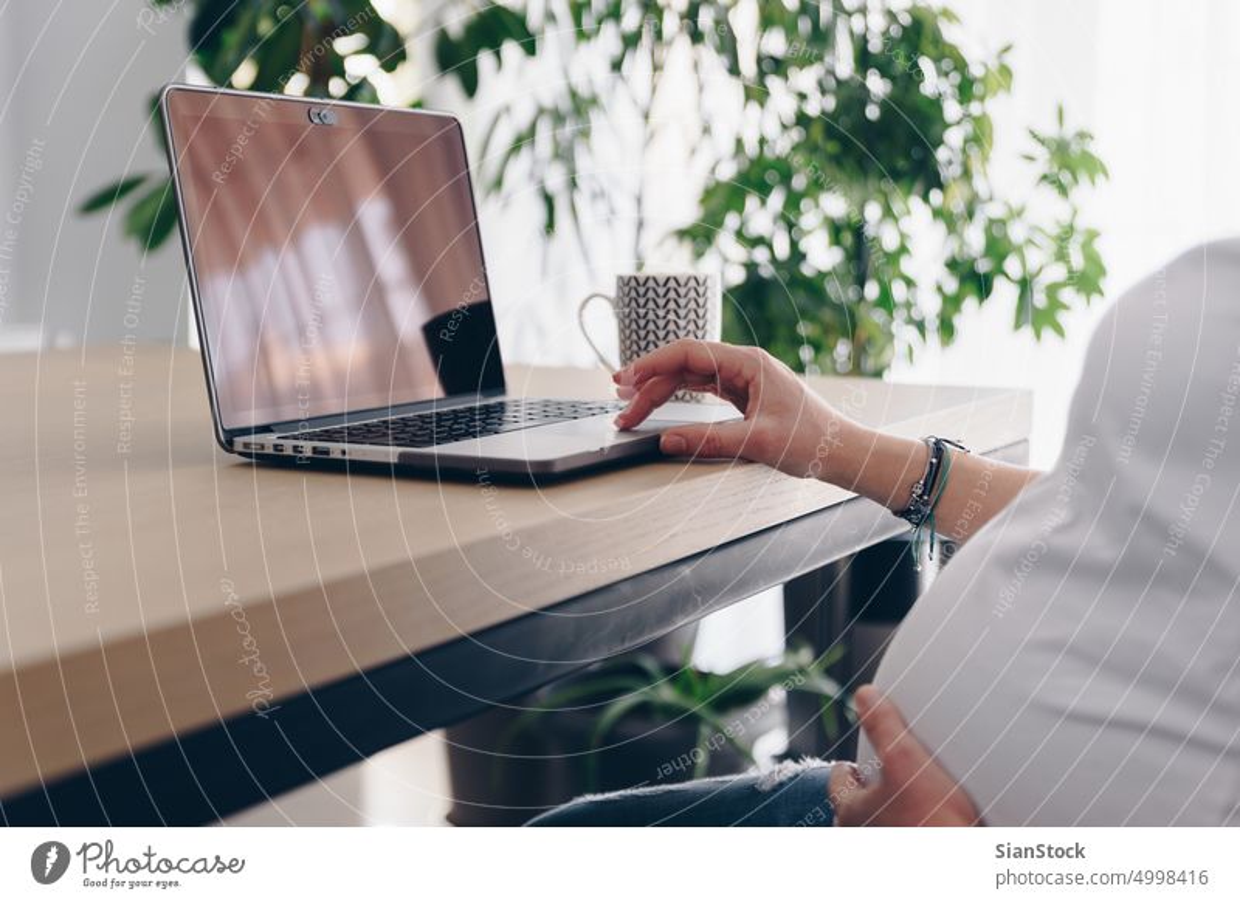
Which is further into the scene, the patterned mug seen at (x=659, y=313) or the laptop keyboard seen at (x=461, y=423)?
patterned mug
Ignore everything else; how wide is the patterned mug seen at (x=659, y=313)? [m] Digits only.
0.10
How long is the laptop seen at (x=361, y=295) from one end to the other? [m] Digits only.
0.35
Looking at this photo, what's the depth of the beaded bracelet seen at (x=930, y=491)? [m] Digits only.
1.25
